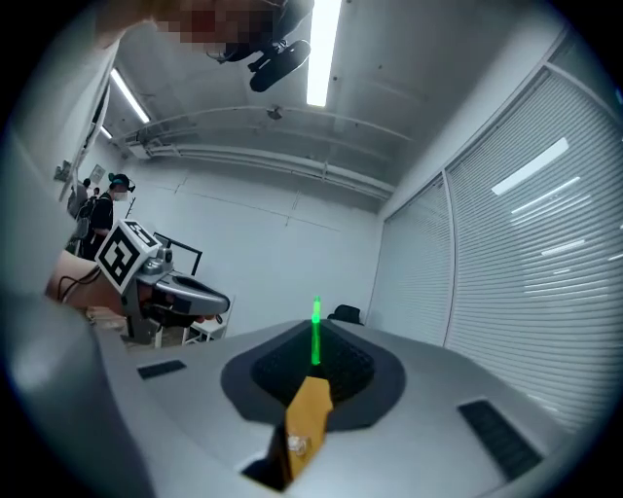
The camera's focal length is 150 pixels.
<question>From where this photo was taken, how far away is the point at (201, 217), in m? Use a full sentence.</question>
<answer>The distance from the camera to the point at (201, 217) is 2.1 m.</answer>
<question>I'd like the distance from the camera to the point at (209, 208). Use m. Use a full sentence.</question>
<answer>The point at (209, 208) sits 2.1 m from the camera.</answer>
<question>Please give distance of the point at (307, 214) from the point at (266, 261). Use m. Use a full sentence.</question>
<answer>The straight-line distance between the point at (307, 214) and the point at (266, 261) is 0.9 m.</answer>
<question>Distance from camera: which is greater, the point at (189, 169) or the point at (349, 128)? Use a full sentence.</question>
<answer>Of the point at (189, 169) and the point at (349, 128), the one sitting further away is the point at (189, 169).</answer>
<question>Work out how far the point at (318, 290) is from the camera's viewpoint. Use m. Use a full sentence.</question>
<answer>In this image, the depth of the point at (318, 290) is roughly 2.0 m.</answer>
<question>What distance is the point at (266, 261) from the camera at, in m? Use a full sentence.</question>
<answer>In this image, the depth of the point at (266, 261) is roughly 2.0 m.</answer>
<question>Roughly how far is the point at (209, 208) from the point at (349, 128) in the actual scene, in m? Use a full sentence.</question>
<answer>As the crow flies, the point at (209, 208) to the point at (349, 128) is 2.6 m.</answer>
